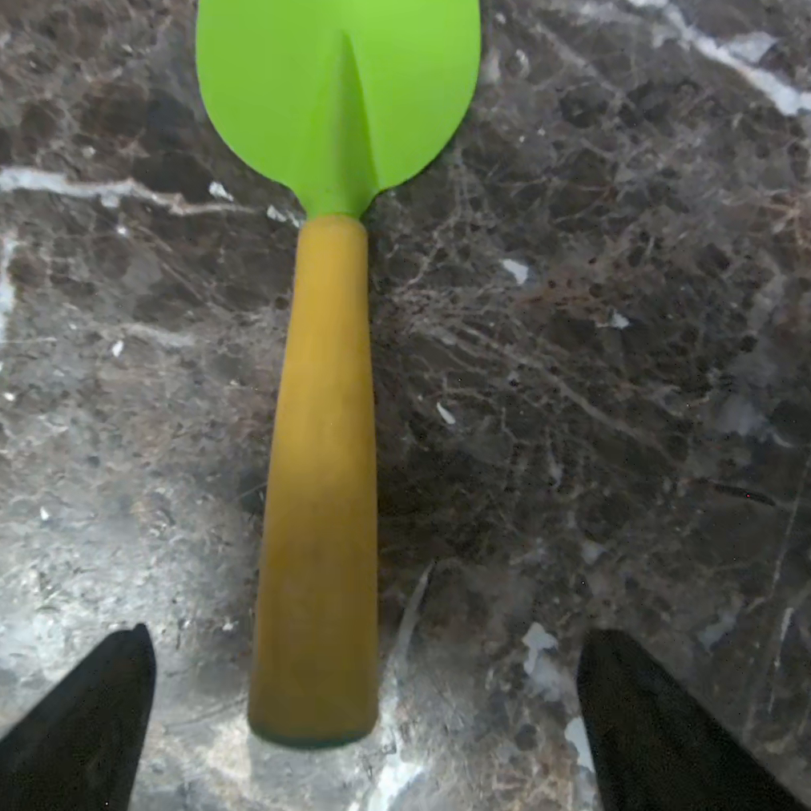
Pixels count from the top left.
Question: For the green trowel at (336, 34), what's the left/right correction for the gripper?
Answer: left by 7 mm

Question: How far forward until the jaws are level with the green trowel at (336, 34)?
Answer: roughly 93 mm

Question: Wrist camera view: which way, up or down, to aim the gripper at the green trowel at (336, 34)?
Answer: up

